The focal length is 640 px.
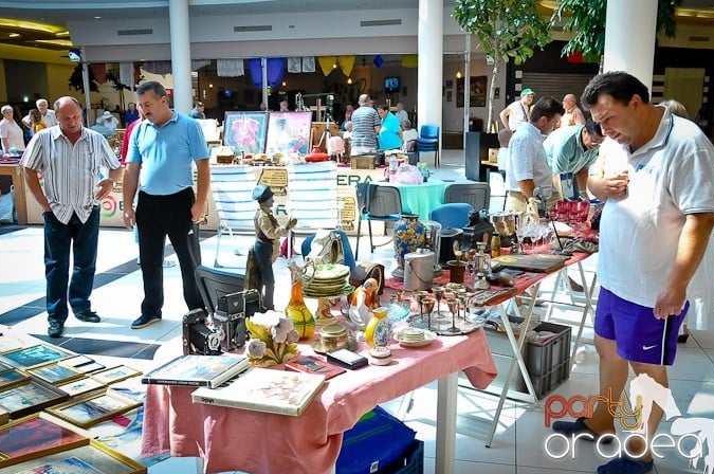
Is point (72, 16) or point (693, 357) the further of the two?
point (72, 16)

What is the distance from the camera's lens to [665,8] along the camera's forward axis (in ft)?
24.1

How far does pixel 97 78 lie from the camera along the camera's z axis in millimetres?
19322

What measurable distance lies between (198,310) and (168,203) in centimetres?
221

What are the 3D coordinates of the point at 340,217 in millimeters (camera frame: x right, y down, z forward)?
(-188, -218, 7158)

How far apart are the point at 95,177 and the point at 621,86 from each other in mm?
3481

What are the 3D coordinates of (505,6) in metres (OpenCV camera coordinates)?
(2.33, -3.63, 10.19)

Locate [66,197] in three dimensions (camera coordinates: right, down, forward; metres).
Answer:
(-1.94, -0.26, 4.27)

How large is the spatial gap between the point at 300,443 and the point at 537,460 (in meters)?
1.51

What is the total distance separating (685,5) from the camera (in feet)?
50.8

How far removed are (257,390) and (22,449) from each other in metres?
1.65

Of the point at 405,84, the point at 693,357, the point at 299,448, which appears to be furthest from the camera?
the point at 405,84

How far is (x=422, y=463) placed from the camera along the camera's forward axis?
2405mm

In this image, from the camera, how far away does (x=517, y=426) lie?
123 inches

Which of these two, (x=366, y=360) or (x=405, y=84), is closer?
(x=366, y=360)

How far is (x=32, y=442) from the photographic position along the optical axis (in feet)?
9.44

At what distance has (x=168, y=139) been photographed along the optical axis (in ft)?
13.7

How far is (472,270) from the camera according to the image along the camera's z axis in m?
2.96

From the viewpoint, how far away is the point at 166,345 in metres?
2.36

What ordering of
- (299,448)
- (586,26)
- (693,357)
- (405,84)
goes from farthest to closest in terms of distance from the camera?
(405,84)
(586,26)
(693,357)
(299,448)

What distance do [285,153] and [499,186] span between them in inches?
181

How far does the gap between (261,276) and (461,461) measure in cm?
125
